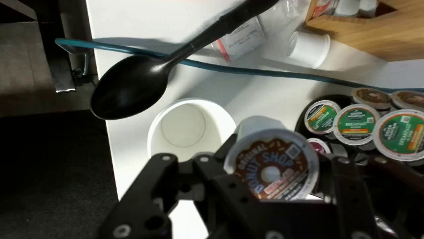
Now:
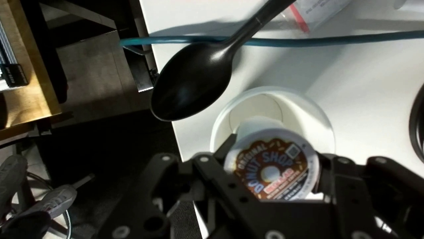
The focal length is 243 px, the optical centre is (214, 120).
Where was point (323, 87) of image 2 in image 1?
[237, 105]
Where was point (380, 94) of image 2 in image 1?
[275, 115]
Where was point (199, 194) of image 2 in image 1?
on the gripper
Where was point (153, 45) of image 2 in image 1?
[96, 49]
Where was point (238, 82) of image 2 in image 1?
[171, 92]
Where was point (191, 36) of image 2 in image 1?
[133, 48]
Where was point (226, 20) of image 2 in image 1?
[166, 41]
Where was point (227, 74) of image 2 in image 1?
[163, 85]
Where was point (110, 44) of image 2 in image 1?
[25, 35]
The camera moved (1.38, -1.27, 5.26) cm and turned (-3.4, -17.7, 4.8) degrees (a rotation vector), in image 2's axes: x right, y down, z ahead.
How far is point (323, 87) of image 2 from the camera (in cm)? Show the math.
In image 1: (237, 105)
Lens distortion: small
With the camera's turn undone = (237, 105) rotated by (3.4, 17.7, -4.8) degrees = (316, 83)
Disparity in x = 316 - 323 = -7 px, too small to triangulate
Depth by eye ≈ 28.6 cm
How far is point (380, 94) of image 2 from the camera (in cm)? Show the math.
In image 1: (275, 115)
Lens distortion: small
With the camera's turn undone = (275, 115) rotated by (3.4, 17.7, -4.8) degrees = (364, 89)
Disparity in x = 364 - 380 = -16 px
Pixels from centre = 364 - 214 = 150 px
Depth = (focal length * move right - pixels from centre * move ahead) / disparity = (243 * 1.38 - 150 * 5.26) / (-16) = (335.34 - 789) / (-16) = -453.66 / (-16) = 28.4 cm
